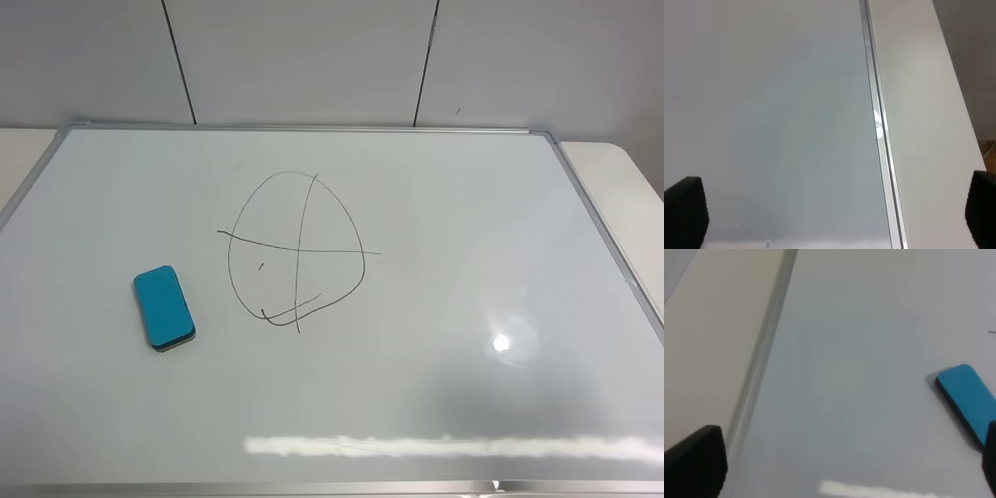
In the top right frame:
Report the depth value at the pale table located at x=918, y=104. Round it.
46 centimeters.

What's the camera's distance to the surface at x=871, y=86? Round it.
47 centimeters.

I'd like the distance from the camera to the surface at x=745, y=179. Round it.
37 centimeters.

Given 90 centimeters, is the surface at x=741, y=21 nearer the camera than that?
Yes.

